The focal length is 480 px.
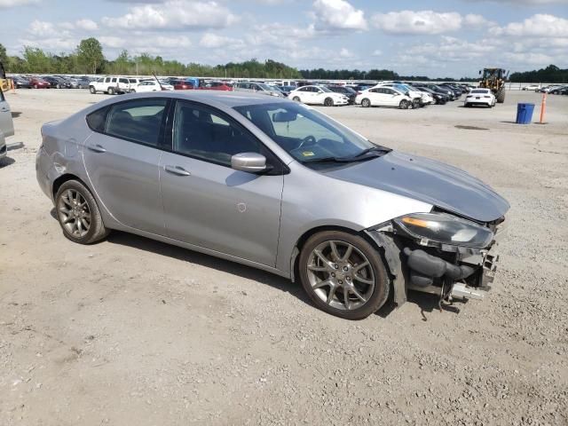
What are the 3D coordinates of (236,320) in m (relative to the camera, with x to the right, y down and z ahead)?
(-0.37, 0.84, 3.74)

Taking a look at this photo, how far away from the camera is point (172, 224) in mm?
4414

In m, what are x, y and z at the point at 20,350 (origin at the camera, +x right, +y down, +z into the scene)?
(-1.80, 0.94, 3.29)

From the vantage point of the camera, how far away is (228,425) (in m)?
2.65

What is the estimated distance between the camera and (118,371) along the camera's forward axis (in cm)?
309

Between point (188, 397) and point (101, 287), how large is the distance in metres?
1.80

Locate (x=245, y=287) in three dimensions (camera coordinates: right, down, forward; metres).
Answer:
(-0.34, 0.66, 4.26)

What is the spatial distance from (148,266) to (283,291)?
4.67ft

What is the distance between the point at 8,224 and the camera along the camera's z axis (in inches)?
235

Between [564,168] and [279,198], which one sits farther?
[564,168]

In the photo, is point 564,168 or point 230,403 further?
point 564,168

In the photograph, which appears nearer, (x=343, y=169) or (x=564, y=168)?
(x=343, y=169)

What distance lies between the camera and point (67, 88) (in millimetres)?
65562

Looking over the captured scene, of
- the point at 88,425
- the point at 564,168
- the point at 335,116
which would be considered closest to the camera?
the point at 88,425

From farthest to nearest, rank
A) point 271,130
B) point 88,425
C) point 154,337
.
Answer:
point 271,130, point 154,337, point 88,425

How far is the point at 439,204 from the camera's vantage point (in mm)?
3557

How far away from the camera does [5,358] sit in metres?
3.19

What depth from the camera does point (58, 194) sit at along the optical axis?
17.0 feet

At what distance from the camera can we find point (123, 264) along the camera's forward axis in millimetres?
4738

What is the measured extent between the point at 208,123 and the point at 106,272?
67.2 inches

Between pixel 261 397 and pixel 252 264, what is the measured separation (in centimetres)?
141

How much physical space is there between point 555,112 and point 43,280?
34987 mm

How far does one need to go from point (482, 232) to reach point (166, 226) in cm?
272
